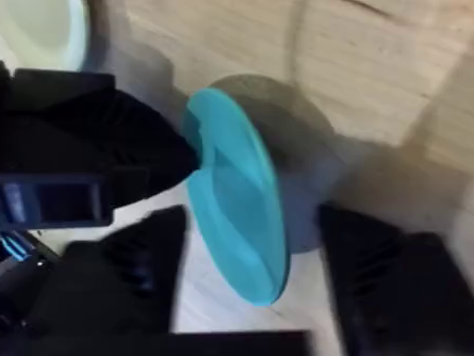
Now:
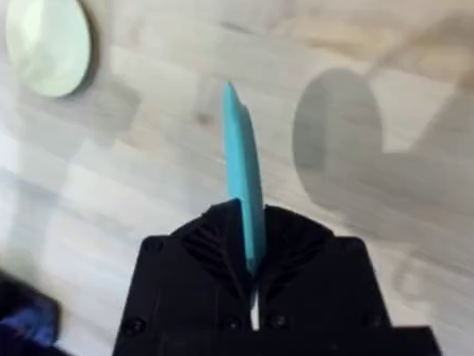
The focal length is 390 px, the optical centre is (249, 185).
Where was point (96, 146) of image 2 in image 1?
hidden
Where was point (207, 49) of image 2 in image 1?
[293, 38]
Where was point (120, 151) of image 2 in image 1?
hidden
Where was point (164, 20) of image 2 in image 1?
out of view
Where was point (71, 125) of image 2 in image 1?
hidden
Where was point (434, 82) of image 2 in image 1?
out of view
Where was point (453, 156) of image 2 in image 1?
out of view
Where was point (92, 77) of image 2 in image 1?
[100, 54]
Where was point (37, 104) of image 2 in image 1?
hidden
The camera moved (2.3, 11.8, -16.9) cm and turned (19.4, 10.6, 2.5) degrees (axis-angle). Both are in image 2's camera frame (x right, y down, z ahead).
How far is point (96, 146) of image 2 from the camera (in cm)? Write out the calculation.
Match in image 1: hidden, so can't triangulate
Depth ~ 42.6 cm
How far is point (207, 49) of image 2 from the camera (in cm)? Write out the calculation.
Match in image 1: (293, 38)
Lens distortion: small
Without the rotation = (293, 38) rotated by (-19.4, -10.6, -2.5) degrees = (216, 177)
Shift in y = 177 - 49 = 128 px
Pixels from centre = 177 - 185 = -8 px
Depth = (focal length * move down - pixels from centre * move ahead) / shift = (390 * 11.8 - (-8) * (-16.9)) / 128 = (4602 - 135.2) / 128 = 4466.8 / 128 = 34.9 cm
